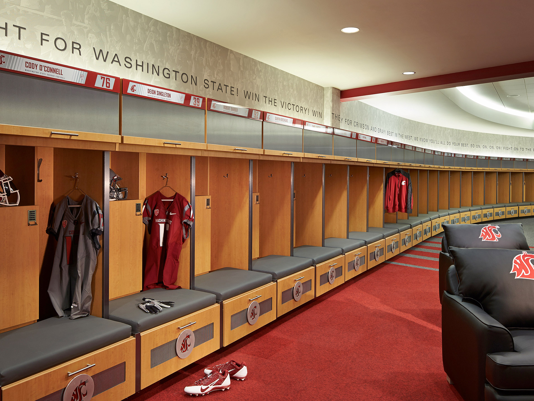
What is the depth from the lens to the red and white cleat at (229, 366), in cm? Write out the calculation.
Edge pixels: (205, 368), (246, 375)
Physical size across the view ≈ 28.3 cm
Size in the image = √((246 − 205)² + (375 − 368)²) = 42 px
Focal length ≈ 400 px
Distance from the camera = focal length × physical size / size in the image = 400 × 28.3 / 42 = 269.5 cm
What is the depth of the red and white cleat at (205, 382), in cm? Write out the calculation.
Edge pixels: (184, 389), (230, 378)
Physical size across the view ≈ 29.6 cm
Size in the image = √((230 − 184)² + (389 − 378)²) = 47 px
Distance from the camera = focal length × physical size / size in the image = 400 × 29.6 / 47 = 251.9 cm
